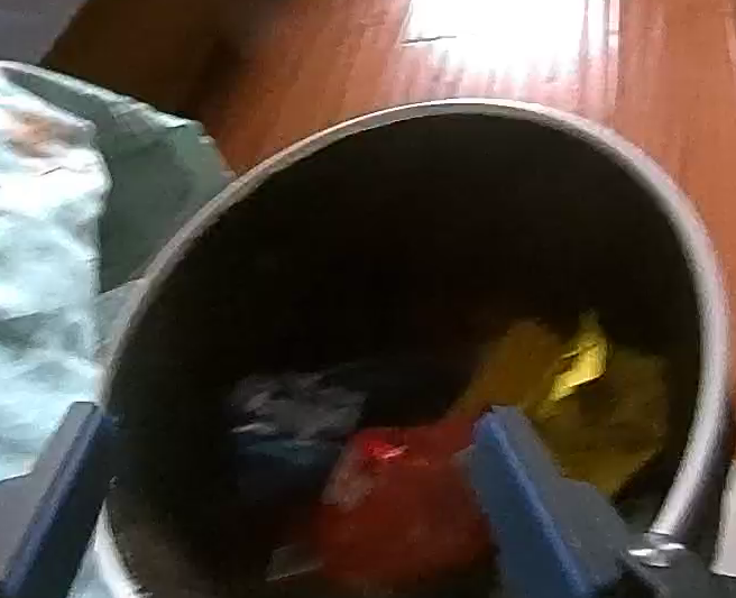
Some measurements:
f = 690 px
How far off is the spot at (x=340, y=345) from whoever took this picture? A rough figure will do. Approx. 0.29 metres
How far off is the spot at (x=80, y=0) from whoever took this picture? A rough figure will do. Approx. 0.84 metres
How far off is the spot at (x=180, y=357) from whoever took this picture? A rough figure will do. Approx. 0.26 metres
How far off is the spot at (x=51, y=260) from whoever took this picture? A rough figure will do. Approx. 0.30 metres
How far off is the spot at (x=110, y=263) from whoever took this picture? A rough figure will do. Approx. 0.49 metres
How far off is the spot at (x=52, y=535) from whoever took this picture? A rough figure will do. Approx. 0.08 metres
